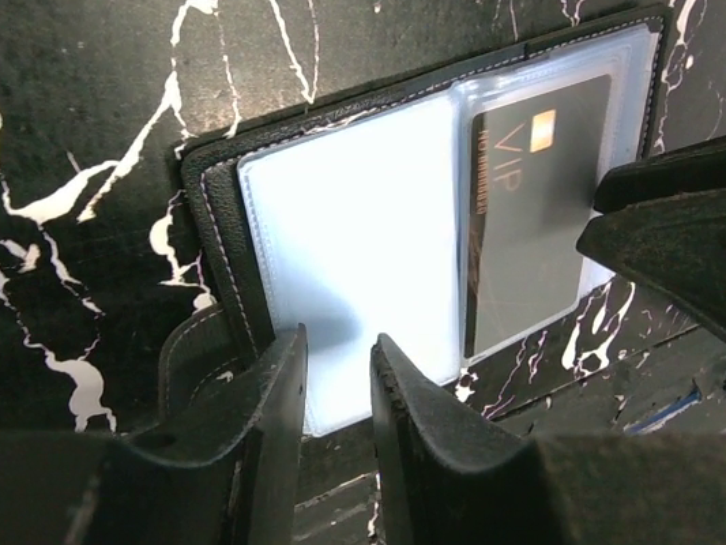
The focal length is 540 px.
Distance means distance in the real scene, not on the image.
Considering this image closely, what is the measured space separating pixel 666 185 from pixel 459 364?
3.52 inches

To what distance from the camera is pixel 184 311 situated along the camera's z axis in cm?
13.4

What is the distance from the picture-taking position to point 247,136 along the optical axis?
121mm

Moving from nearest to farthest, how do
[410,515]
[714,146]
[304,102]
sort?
[410,515] → [304,102] → [714,146]

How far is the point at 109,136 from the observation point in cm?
10.7

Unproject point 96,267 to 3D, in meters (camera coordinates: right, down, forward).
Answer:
(-0.060, -0.001, 0.117)

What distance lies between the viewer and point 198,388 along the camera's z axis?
5.67 inches

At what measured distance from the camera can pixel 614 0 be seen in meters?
0.16

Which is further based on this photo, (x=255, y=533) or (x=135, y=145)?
(x=135, y=145)

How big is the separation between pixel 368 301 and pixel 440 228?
0.03 m

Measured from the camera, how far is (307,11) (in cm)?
11.6

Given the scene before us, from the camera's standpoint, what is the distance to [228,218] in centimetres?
12.5

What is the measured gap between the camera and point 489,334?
19.4 centimetres

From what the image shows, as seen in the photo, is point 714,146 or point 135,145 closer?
point 135,145

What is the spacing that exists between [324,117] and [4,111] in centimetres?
6.6

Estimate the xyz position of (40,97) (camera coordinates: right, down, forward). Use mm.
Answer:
(-61, -33, 97)

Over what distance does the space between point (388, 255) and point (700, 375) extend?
0.975ft

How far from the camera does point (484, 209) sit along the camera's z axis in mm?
163

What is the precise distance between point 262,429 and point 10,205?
7.0 cm

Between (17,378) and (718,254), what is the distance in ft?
0.57

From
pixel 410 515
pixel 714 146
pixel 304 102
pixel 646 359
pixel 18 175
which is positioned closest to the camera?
pixel 410 515

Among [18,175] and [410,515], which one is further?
[18,175]

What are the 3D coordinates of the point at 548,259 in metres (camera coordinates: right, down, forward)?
(0.065, -0.005, 0.190)
